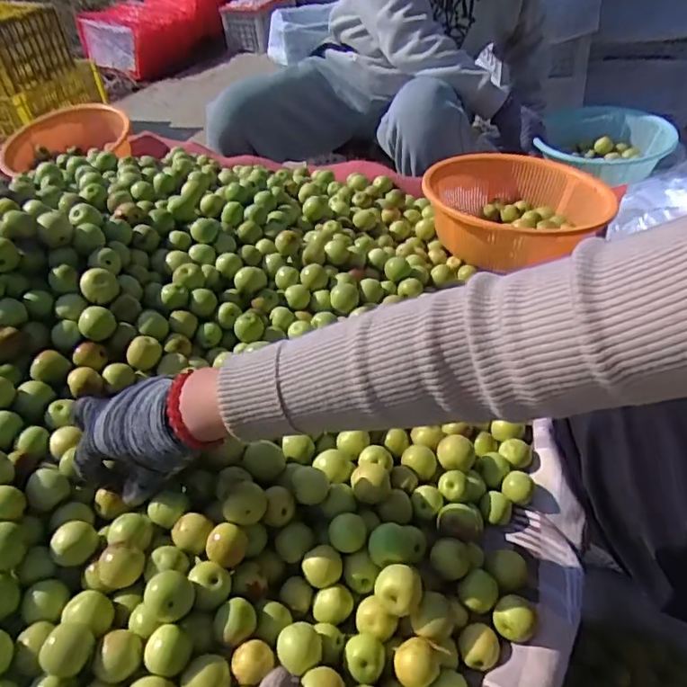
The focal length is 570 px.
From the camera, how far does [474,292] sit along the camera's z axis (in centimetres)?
32.2

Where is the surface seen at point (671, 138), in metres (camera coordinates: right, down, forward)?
(0.634, -0.395, 1.093)

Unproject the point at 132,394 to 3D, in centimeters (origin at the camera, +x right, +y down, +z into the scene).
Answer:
(-16.4, 3.9, 44.0)

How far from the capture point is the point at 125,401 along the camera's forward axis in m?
0.436

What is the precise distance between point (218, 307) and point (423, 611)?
1.321ft

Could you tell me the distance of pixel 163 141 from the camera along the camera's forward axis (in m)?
1.370

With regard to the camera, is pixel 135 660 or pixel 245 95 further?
pixel 245 95

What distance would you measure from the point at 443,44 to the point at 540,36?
1.432 ft

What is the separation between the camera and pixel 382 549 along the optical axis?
455mm

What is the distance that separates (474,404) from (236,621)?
0.237 metres

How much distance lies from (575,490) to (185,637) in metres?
0.374

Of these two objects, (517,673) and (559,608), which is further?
(559,608)

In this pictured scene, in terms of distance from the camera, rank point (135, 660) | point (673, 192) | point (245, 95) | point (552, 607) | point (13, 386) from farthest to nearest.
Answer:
point (245, 95) → point (673, 192) → point (13, 386) → point (552, 607) → point (135, 660)

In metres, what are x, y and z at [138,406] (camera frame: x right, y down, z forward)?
(-0.154, 0.048, 0.426)

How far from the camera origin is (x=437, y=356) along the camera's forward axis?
323 millimetres

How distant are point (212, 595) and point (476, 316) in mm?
287

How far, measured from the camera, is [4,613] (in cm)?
40.8

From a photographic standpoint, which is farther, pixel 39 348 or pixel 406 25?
pixel 406 25

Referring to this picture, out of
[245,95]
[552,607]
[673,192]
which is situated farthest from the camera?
[245,95]

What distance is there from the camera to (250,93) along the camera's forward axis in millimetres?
1361

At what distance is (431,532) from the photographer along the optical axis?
1.633 feet

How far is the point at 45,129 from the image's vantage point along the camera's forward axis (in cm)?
137.9

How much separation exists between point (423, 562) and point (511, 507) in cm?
10.9
